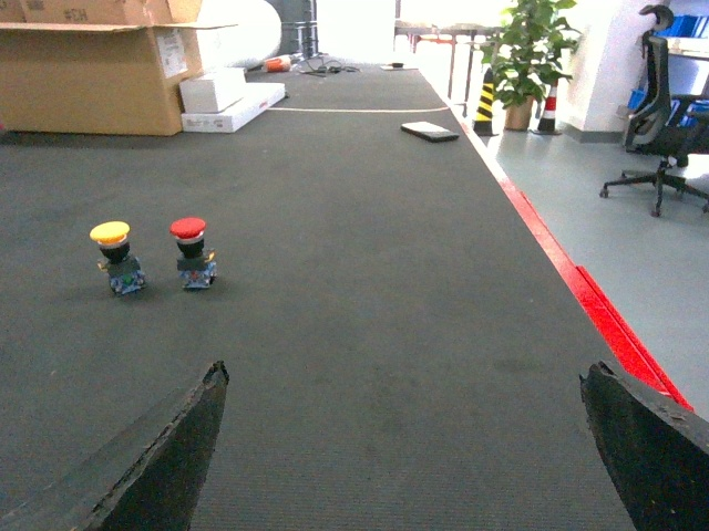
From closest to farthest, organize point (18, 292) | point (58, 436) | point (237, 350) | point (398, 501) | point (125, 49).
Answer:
point (398, 501)
point (58, 436)
point (237, 350)
point (18, 292)
point (125, 49)

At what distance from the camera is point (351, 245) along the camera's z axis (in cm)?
62.8

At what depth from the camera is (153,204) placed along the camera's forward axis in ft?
2.478

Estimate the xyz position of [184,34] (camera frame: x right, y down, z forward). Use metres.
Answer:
(-0.458, -0.628, 1.149)

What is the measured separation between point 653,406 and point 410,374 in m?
0.330

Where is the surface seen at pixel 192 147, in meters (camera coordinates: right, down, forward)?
(-0.397, -0.302, 1.043)

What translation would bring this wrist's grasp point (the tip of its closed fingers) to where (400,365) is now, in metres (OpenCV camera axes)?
(0.027, 0.061, 0.311)

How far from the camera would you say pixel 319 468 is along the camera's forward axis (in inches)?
12.65

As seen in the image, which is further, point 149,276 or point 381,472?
point 149,276

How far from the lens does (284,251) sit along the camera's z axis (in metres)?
0.606

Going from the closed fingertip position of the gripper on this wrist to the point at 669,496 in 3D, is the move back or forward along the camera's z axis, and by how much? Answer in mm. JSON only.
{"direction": "back", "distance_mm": 25}

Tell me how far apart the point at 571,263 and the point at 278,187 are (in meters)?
0.515

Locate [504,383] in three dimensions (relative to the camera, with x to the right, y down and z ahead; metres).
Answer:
(0.128, 0.096, 0.395)

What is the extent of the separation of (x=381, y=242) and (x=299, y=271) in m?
0.138

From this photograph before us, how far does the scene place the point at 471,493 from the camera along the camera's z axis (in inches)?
12.05

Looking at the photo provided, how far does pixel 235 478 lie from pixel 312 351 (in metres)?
0.141

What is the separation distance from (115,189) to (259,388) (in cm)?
61.6

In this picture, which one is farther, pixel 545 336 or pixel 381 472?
pixel 545 336

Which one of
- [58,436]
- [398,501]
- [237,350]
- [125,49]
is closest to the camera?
[398,501]

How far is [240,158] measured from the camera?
3.213 feet

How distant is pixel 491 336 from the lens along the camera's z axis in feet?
1.480

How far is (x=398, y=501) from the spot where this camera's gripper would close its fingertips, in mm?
239

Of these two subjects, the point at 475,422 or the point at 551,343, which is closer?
the point at 475,422

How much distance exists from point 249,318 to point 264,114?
1.063m

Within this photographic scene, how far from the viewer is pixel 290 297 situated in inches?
20.03

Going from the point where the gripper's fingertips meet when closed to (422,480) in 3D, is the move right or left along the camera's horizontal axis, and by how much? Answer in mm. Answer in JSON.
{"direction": "right", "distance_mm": 35}

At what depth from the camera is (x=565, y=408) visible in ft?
1.216
